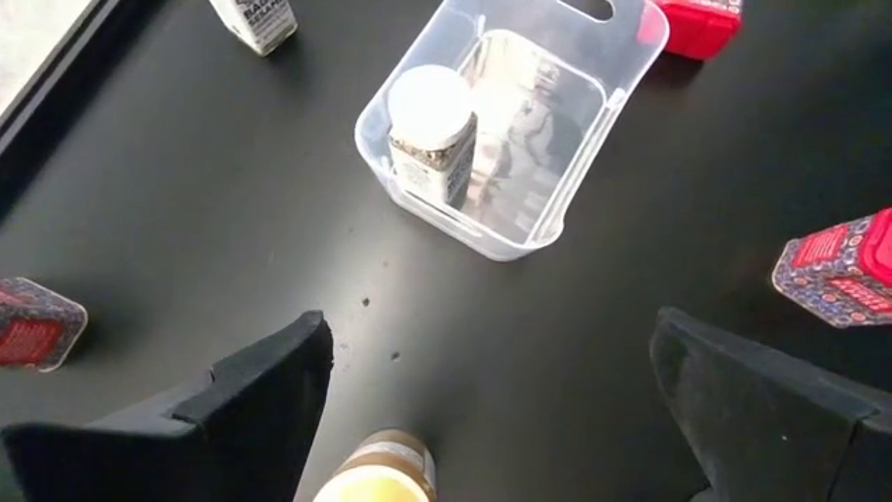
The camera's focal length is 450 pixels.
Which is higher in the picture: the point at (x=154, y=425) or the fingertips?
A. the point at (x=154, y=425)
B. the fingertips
B
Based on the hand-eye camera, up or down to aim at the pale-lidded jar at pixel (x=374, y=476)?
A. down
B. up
A
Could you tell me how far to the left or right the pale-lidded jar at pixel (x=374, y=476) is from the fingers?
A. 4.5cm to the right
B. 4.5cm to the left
B
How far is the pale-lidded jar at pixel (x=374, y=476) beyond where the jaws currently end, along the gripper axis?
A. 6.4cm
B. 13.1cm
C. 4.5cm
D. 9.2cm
A
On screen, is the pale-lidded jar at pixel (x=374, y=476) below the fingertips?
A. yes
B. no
A
